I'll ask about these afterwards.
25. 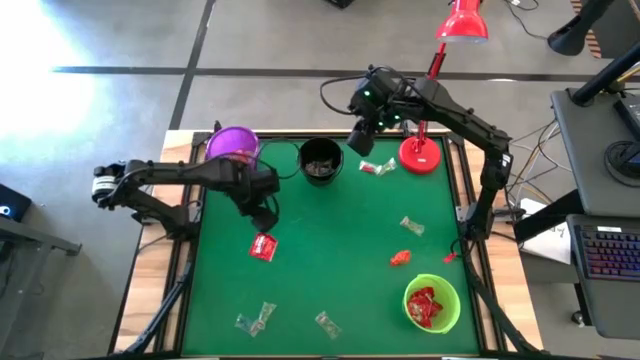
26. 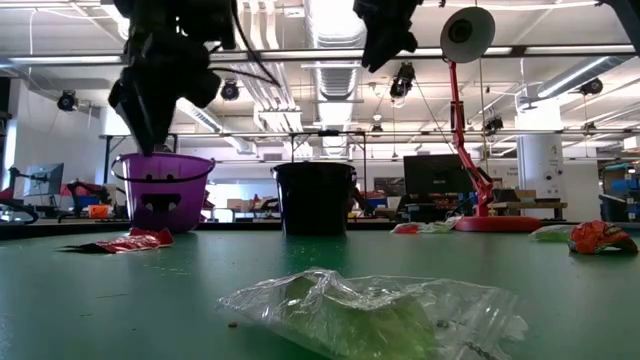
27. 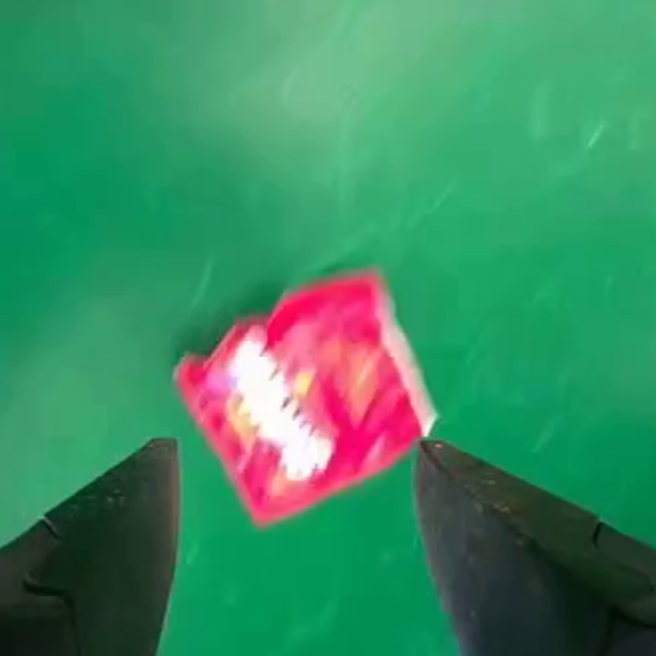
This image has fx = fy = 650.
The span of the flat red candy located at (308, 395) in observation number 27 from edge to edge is 77 mm.
